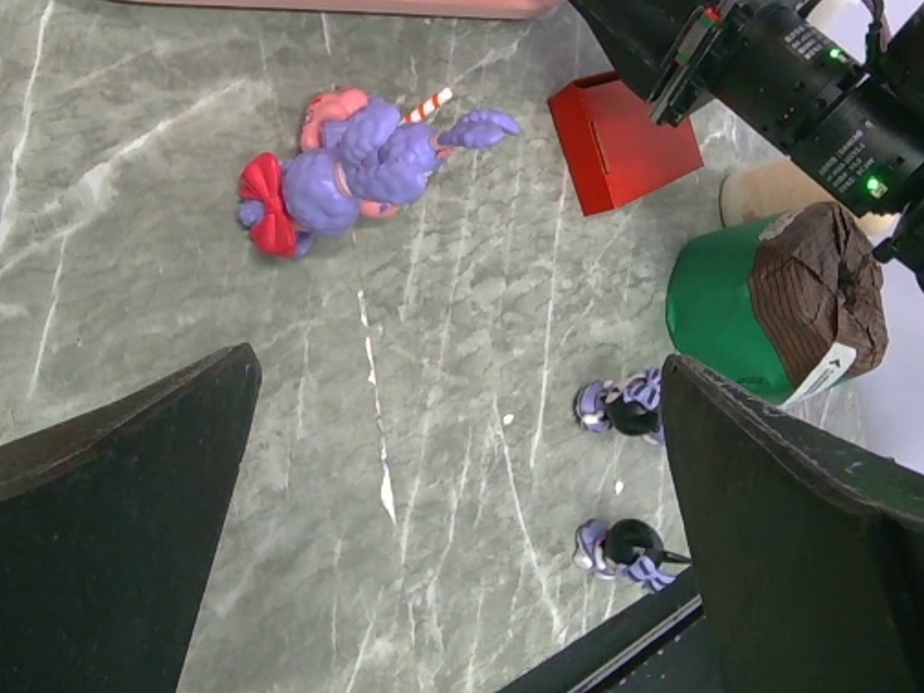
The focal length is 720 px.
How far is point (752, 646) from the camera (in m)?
0.10
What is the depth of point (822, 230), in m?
0.47
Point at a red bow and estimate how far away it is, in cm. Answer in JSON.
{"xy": [275, 237], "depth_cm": 29.7}
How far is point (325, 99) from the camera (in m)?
0.33
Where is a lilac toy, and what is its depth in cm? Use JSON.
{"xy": [378, 160], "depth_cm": 27.1}
